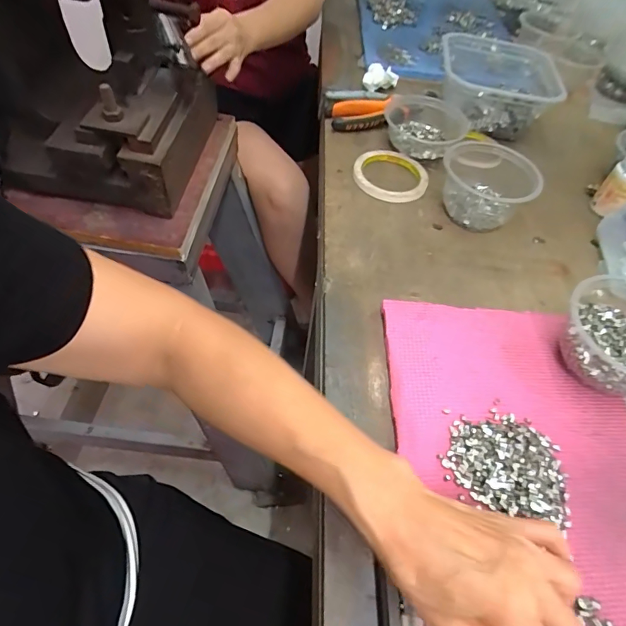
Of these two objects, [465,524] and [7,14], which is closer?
[465,524]

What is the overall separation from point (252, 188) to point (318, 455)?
612mm

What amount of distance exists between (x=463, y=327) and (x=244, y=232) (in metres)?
0.526

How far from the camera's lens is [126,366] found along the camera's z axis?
0.307 meters

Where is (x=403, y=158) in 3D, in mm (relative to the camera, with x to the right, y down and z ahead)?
(124, -209, 593)

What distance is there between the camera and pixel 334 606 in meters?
0.281

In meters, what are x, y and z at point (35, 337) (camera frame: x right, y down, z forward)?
(-0.156, 0.014, 0.250)

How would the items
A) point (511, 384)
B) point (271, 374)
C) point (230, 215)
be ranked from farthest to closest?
point (230, 215)
point (511, 384)
point (271, 374)

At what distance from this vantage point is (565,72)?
757mm

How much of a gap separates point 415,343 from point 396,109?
1.325 ft

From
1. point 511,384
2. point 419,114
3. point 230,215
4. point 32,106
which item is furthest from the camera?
point 230,215

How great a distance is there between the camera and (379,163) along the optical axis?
0.590m

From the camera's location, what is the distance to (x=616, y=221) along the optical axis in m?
0.552

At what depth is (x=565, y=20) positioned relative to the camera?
91.6cm

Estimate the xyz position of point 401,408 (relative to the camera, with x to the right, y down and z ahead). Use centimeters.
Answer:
(7.7, 8.3, 37.0)

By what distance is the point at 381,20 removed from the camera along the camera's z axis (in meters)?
0.865

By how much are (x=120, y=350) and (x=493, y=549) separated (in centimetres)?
25.7

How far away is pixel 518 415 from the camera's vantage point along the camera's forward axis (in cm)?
36.8

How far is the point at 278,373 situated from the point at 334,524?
11.9 cm

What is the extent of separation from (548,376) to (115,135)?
50.7 cm

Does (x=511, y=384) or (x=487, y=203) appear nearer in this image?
(x=511, y=384)

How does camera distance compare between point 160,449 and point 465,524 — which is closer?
point 465,524

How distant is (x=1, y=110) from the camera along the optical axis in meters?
0.520
